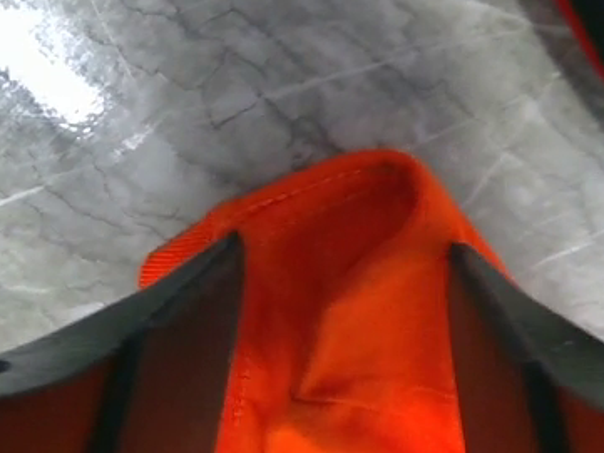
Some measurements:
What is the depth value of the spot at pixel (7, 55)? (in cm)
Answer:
13.6 cm
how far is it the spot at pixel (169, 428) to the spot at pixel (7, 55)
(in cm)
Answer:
8.3 cm
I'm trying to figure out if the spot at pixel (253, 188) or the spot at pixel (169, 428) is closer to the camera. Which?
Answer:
the spot at pixel (169, 428)
